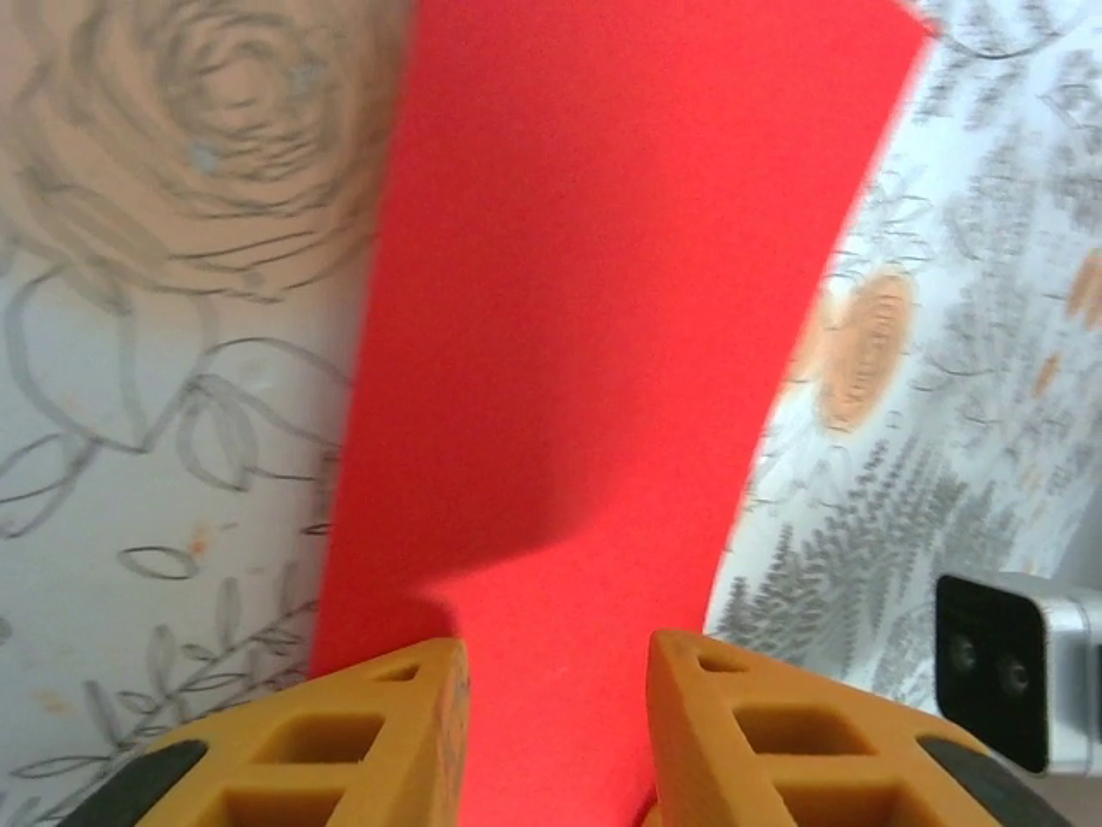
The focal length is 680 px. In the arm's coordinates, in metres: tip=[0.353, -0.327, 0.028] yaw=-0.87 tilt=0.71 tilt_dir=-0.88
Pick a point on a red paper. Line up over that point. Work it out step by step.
Red paper: pixel (625, 176)
Going straight down, the gripper lands at: (494, 611)
Offset right in the image ≈ 0.025 m
Offset up in the image ≈ 0.060 m
Image right, in the arm's axes = (cos(yaw), sin(yaw)) = (cos(-0.87), sin(-0.87)) = (0.645, -0.764)
Image up, in the arm's axes = (-sin(yaw), cos(yaw)) = (0.764, 0.645)
Move = offset right × image right + offset up × image up = 0.025 × (0.645, -0.764) + 0.060 × (0.764, 0.645) = (0.062, 0.020) m
New position = tip + move = (0.353, -0.327) + (0.062, 0.020) = (0.415, -0.307) m
Distance to move = √(0.062² + 0.020²) = 0.065 m
Lined up before moving (within 0.02 m)? 0.065 ≥ 0.02, so no
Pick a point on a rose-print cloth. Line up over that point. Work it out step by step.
Rose-print cloth: pixel (193, 147)
Going straight down, the gripper lands at: (494, 611)
Offset right in the image ≈ -0.027 m
Offset up in the image ≈ 0.067 m
Image right, in the arm's axes = (cos(yaw), sin(yaw)) = (cos(-0.87), sin(-0.87)) = (0.645, -0.764)
Image up, in the arm's axes = (-sin(yaw), cos(yaw)) = (0.764, 0.645)
Move = offset right × image right + offset up × image up = -0.027 × (0.645, -0.764) + 0.067 × (0.764, 0.645) = (0.034, 0.064) m
New position = tip + move = (0.353, -0.327) + (0.034, 0.064) = (0.387, -0.263) m
Distance to move = √(0.034² + 0.064²) = 0.072 m
Lined up before moving (within 0.02 m)? 0.072 ≥ 0.02, so no
